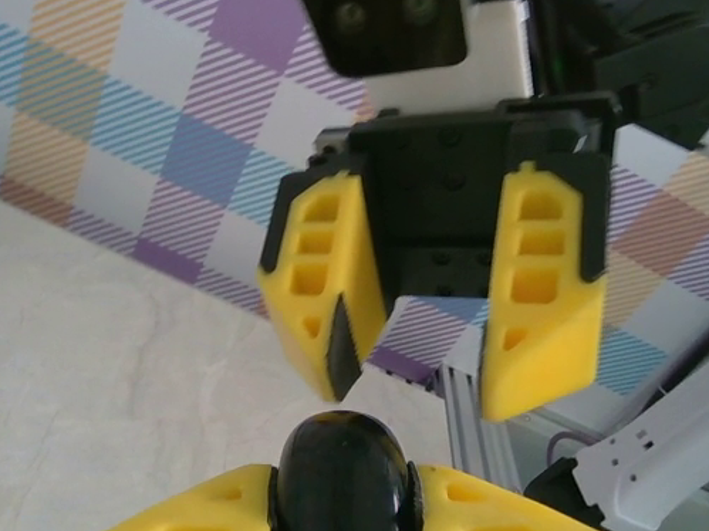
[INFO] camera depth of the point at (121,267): 24.5 in.
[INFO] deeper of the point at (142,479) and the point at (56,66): The point at (56,66).
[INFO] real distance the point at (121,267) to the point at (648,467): 21.5 in.
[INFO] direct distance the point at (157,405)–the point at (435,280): 14.8 in.
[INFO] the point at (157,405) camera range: 19.4 in.
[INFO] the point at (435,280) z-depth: 8.1 in.
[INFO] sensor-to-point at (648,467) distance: 16.0 in.
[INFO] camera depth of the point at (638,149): 24.9 in.
